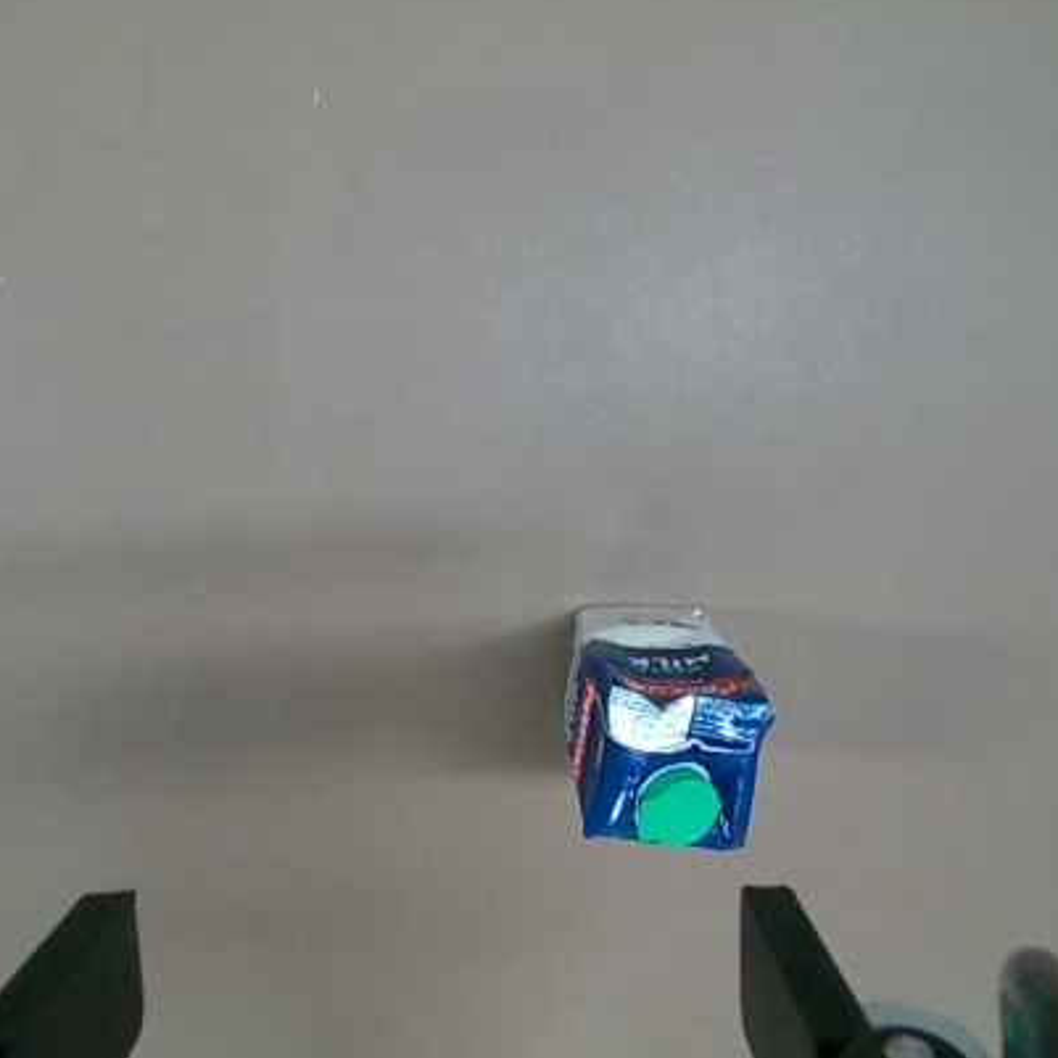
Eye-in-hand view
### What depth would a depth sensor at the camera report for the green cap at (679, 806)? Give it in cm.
39.6

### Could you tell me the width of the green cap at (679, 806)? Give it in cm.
3.4

